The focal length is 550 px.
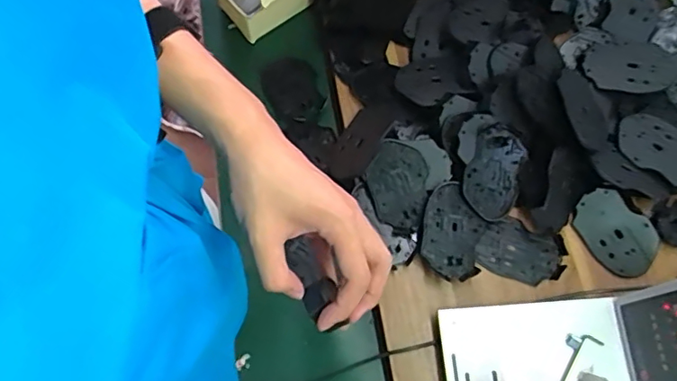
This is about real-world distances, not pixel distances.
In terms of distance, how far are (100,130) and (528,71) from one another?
1.770ft

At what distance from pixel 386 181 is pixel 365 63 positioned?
173mm

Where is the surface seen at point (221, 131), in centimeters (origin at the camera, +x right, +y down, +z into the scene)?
(-7.9, -4.0, 37.6)

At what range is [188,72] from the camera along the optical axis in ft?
1.210

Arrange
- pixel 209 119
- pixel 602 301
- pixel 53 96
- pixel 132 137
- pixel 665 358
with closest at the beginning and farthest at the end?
1. pixel 53 96
2. pixel 132 137
3. pixel 209 119
4. pixel 665 358
5. pixel 602 301

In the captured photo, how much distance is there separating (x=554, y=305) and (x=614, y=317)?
0.068 meters

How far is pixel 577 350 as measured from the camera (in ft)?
2.072

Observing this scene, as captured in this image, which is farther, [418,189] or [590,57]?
[590,57]

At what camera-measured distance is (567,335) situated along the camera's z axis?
63.7cm

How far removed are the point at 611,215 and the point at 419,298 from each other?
0.264 meters

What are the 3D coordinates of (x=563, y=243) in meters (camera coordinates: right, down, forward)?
(0.283, 0.066, 0.698)

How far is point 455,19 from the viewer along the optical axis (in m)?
0.728

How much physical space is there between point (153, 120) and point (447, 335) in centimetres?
42.7

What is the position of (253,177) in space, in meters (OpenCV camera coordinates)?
(-0.057, -0.009, 0.370)

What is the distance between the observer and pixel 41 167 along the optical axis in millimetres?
277

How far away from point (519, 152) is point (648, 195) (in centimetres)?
17.5

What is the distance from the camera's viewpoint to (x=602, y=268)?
2.233ft

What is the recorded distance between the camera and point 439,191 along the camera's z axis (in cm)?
68.9

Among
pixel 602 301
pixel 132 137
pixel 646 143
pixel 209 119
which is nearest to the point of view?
pixel 132 137

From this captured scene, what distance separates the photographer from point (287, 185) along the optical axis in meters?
0.369

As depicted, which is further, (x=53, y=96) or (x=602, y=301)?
(x=602, y=301)

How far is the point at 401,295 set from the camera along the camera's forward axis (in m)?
0.674
